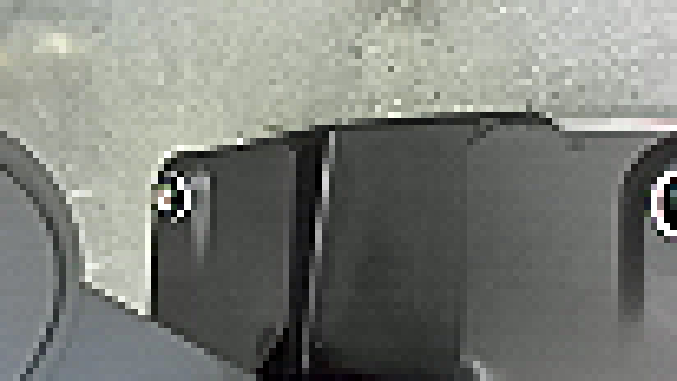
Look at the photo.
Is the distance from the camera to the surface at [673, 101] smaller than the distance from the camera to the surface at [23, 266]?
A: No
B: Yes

A

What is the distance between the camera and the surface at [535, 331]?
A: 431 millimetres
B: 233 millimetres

A

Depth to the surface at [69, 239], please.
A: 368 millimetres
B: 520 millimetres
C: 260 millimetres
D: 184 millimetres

C

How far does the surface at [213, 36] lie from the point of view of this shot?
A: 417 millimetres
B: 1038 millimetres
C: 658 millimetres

B

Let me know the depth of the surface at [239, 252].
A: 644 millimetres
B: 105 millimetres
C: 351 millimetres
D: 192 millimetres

A

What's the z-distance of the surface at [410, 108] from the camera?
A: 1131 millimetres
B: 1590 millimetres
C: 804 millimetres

C

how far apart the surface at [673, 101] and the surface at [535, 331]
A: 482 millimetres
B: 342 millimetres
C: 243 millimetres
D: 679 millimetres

B

